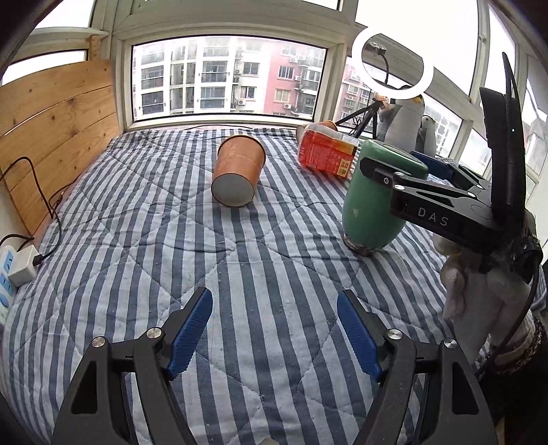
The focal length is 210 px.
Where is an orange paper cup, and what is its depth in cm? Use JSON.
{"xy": [238, 175], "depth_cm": 22.9}
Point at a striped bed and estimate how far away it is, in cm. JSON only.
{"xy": [164, 240], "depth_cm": 20.4}
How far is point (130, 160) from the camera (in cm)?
33.5
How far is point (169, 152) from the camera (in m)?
0.37
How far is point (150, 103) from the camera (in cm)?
51.6
